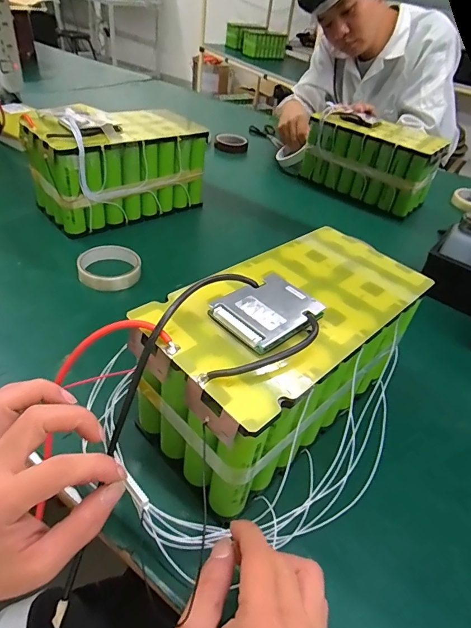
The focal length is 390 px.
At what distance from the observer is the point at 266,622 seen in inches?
7.95

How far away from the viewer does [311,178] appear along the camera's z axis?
92.6 centimetres

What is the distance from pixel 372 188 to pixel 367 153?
2.87 inches

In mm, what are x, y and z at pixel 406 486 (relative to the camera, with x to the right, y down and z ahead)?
(164, 165, 377)

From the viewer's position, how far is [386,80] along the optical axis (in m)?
1.087

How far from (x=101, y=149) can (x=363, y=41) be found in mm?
799

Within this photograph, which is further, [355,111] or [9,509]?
[355,111]

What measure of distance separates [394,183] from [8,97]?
3.330ft

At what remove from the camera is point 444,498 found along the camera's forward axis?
14.64 inches

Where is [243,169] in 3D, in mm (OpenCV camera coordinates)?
(21, -383, 1042)

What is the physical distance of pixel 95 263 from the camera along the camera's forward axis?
0.586 metres

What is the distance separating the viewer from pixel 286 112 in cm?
97.6

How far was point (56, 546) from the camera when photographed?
23.4 centimetres

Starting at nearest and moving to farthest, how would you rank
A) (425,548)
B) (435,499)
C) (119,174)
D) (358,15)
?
(425,548)
(435,499)
(119,174)
(358,15)

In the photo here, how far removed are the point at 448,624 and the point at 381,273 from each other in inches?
11.51

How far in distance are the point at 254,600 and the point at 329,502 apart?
14.9cm

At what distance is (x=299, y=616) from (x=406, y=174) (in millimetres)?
778

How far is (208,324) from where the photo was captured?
1.011ft

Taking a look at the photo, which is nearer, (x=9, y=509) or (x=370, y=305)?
(x=9, y=509)

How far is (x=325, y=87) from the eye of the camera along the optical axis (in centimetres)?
118.6

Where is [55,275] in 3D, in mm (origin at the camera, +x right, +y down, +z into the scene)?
(-256, -54, 558)

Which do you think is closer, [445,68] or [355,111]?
[355,111]

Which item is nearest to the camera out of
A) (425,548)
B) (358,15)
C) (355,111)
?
(425,548)
